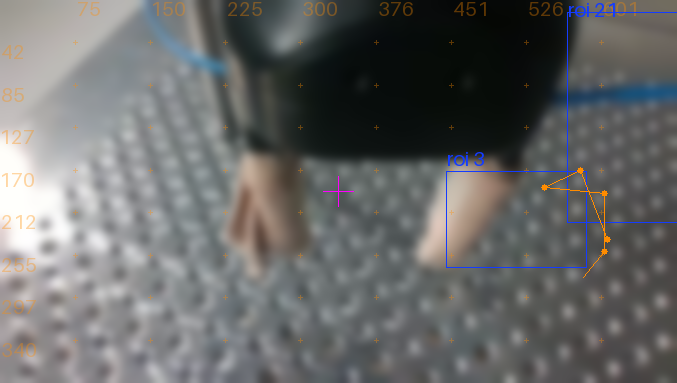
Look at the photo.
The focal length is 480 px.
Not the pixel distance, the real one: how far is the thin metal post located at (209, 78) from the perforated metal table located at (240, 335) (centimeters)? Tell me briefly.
Around 12.8 cm, point to point.
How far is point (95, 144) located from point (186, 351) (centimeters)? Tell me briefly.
I get 13.5 cm.
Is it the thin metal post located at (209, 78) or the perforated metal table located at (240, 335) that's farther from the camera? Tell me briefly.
The thin metal post, by depth.
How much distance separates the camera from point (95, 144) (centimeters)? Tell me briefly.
That's 26.7 cm.
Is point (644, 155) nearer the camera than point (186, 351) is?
no
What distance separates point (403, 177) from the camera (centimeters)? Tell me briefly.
Close to 26.0 cm.
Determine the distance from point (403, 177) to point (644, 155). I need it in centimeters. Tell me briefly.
~13.8 cm
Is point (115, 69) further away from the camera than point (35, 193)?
yes
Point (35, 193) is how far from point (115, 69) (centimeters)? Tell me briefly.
Straight line: 9.9 cm.
